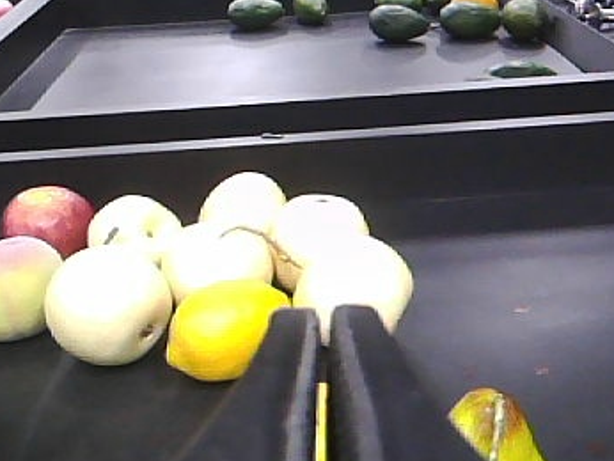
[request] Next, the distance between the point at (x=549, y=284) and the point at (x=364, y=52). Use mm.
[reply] 716 millimetres
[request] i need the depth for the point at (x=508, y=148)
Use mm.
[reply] 832 millimetres
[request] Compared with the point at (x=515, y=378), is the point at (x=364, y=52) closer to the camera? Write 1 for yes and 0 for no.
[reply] 0
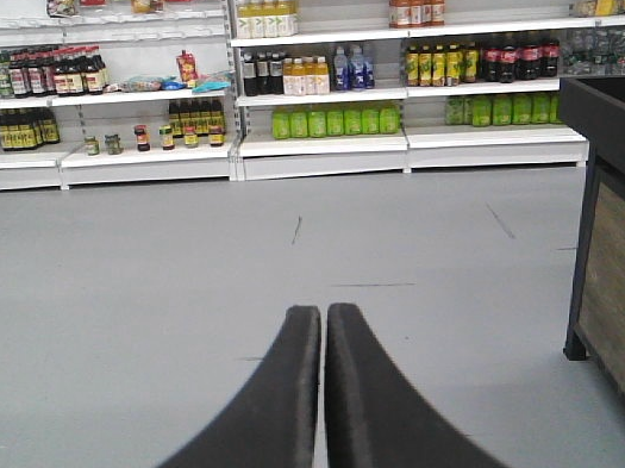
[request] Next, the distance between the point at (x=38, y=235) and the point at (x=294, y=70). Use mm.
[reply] 1417 millimetres
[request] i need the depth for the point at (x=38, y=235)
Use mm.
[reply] 2593 millimetres
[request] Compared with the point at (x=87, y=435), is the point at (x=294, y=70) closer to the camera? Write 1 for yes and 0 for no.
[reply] 0
